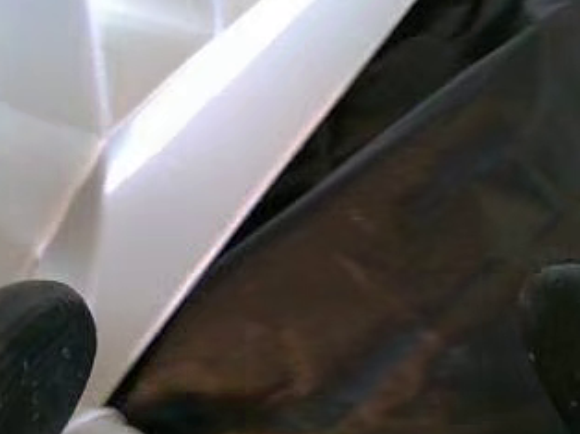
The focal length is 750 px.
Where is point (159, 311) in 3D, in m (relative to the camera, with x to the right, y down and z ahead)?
(-0.026, 0.019, 0.148)

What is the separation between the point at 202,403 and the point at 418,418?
39mm

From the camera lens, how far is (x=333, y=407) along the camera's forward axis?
0.137 m

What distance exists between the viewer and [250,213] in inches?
6.67

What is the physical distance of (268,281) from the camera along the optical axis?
0.517ft

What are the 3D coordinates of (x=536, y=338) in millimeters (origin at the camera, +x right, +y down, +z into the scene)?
(33, 16, 101)

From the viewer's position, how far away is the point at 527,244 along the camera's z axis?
180 mm

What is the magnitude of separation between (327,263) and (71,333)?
0.274 feet

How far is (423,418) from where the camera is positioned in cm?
13.5

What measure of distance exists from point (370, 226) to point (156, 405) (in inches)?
2.70

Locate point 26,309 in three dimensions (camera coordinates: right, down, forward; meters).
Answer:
(-0.028, 0.010, 0.079)

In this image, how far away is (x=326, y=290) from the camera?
159mm

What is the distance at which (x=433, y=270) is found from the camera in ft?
0.549

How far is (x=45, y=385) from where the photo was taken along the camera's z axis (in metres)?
0.081

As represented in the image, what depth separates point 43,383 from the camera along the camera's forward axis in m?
0.080
